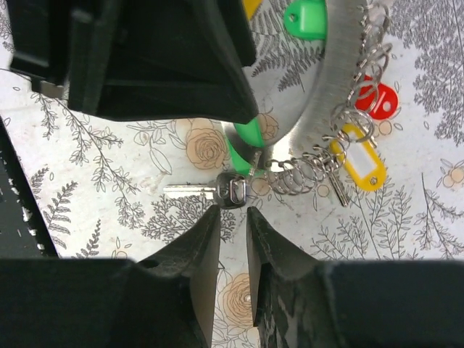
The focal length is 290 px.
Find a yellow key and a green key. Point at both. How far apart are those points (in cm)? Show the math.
Yellow key: pixel (365, 166), depth ≈ 18.5 cm
Green key: pixel (305, 16), depth ≈ 17.1 cm
Gap across the image ≈ 10.0 cm
Depth gap = 18.5 − 17.1 = 1.4 cm
Total distance = √(gap across the image² + depth gap²) = √(10.0² + 1.4²) = 10.1 cm
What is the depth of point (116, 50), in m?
0.101
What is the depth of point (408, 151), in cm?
18.8
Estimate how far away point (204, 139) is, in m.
0.182
